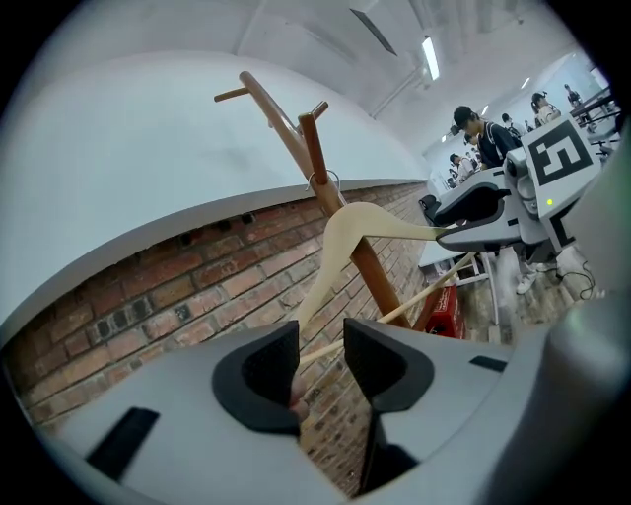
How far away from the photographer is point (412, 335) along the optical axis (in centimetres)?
7.1

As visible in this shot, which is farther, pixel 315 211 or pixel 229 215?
pixel 315 211

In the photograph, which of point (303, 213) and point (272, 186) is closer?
point (272, 186)

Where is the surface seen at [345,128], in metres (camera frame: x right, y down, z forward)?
(0.200, -0.854, 0.864)

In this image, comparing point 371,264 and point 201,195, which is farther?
point 201,195

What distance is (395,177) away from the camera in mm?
1043

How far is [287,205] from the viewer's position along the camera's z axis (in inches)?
21.64

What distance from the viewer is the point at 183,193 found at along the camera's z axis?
0.770 ft

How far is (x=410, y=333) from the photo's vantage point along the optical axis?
7.4cm

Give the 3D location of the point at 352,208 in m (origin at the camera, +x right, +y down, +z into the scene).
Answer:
(0.045, -0.053, 0.184)

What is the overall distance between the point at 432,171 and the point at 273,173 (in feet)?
16.050

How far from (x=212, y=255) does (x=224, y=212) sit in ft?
0.415

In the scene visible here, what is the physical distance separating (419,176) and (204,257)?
9.196ft

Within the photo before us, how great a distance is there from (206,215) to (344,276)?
501mm

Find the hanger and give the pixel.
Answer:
[339, 242]

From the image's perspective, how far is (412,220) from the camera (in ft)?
4.305

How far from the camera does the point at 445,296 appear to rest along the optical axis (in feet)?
2.594

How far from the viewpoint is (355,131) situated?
0.958 metres
